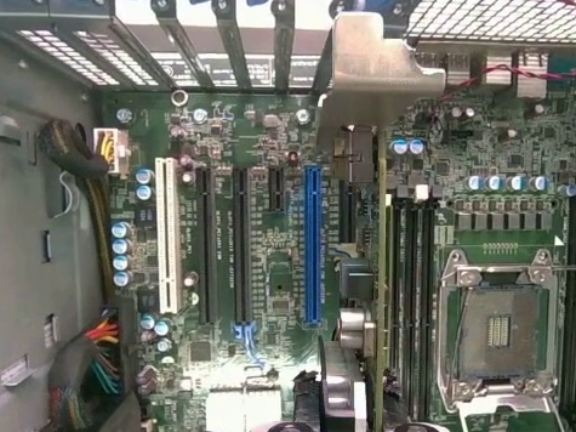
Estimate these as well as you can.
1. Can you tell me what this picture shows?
It shows the inside of an open desktop computer case, with a green motherboard, its expansion slots and a processor socket in view.
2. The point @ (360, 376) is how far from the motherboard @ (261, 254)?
About 15.7 cm.
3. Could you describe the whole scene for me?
A green circuit board fills most of the view, with white, black and blue expansion slots on the left and a metal-framed processor socket on the right. A card with a silver metal bracket stands upright near the middle, and bundles of coloured wires run along the left side. Perforated metal and slot covers line the top, and part of what looks like a gripper shows at the bottom.
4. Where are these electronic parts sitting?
Inside an open metal computer case.
